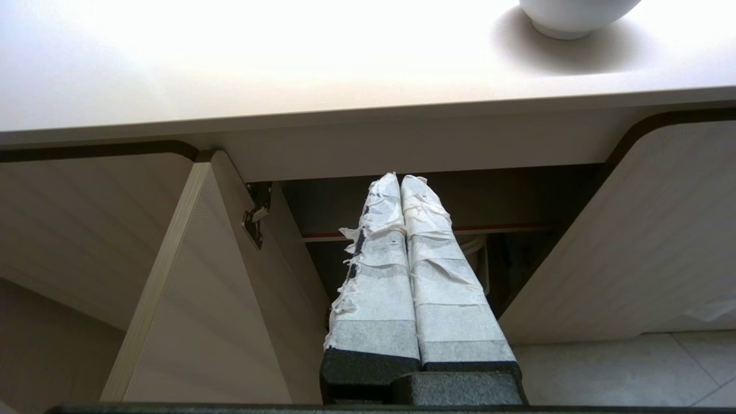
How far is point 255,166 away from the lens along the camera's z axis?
370 mm

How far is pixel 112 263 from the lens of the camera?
523 mm

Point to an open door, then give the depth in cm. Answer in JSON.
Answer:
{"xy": [190, 299], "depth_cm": 29.4}

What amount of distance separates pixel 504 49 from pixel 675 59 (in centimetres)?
14.0

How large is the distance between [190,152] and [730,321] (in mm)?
1233

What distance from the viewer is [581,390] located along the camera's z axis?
968 millimetres

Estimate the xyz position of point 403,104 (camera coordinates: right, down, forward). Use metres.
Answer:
(0.029, -0.088, 0.297)

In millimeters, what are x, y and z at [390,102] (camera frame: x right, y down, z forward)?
(19, -90, 298)

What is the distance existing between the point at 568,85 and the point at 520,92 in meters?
0.041

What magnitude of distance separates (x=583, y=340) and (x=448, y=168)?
89.5 centimetres

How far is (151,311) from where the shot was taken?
252 millimetres

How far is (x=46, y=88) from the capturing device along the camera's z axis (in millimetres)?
335

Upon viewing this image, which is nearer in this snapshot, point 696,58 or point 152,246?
point 696,58

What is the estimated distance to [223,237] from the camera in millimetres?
346

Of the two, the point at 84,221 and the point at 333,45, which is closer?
the point at 333,45

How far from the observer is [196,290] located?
0.302m

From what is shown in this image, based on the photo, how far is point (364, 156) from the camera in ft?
1.186

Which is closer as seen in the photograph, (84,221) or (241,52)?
(241,52)

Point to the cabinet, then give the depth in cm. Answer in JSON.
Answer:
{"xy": [621, 242], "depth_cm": 51.5}

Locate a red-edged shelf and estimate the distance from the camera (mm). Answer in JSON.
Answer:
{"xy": [494, 227], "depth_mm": 699}
